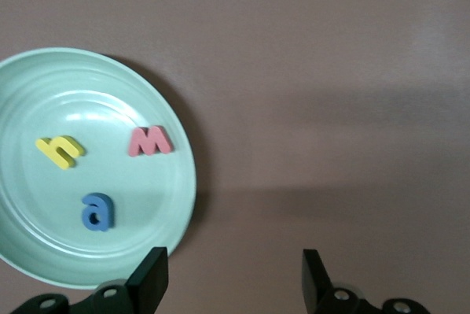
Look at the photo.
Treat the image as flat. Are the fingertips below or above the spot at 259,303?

In the image, the fingertips are above the spot at 259,303.

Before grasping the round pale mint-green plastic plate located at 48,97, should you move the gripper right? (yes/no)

no

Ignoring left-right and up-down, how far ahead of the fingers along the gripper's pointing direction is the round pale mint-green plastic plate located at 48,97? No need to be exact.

I'd say 95 mm.

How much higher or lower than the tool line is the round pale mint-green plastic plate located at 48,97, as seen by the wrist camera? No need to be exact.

102 mm up in the wrist view.

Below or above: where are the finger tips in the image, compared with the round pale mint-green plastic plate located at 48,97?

In the image, the finger tips are below the round pale mint-green plastic plate located at 48,97.

